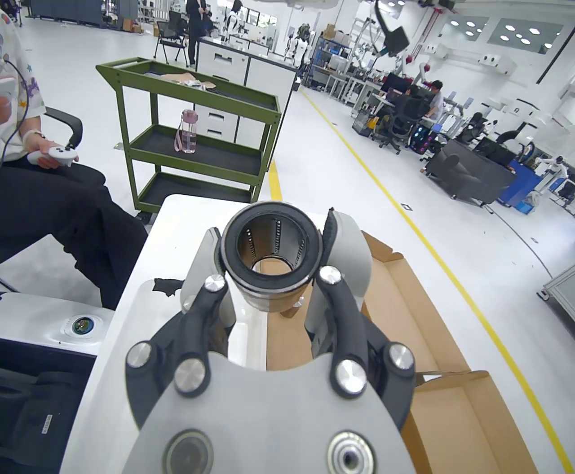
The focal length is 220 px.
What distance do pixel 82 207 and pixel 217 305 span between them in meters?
0.594

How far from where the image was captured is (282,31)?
4.743 metres

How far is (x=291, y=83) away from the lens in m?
1.535

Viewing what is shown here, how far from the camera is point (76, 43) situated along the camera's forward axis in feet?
10.328

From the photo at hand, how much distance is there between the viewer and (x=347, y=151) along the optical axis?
3071 millimetres

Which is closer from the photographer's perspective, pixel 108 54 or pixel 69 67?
pixel 69 67

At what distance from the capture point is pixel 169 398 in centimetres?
5.2

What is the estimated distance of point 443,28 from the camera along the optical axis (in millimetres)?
4794

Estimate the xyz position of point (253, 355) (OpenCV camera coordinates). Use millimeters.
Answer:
(-49, 220, 360)

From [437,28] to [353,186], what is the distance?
236.61 inches

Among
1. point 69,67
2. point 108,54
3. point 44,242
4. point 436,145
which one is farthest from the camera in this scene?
point 436,145

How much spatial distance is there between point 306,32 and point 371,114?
2.661 m

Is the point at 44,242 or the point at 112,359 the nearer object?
the point at 112,359

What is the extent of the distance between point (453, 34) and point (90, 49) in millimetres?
7566

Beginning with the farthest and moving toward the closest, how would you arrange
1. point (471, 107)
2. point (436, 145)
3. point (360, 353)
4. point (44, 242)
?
point (471, 107) → point (436, 145) → point (44, 242) → point (360, 353)

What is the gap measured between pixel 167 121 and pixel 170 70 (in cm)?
137.8

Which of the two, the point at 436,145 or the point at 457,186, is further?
the point at 436,145

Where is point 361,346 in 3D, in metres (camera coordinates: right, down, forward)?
(0.024, 0.037, 0.065)

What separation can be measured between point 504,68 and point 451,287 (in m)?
5.613

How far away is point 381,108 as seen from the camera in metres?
3.871

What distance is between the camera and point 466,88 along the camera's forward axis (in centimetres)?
453.5

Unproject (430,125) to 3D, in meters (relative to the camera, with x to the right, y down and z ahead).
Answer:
(2.872, -1.941, 4.021)

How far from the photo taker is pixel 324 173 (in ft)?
7.748
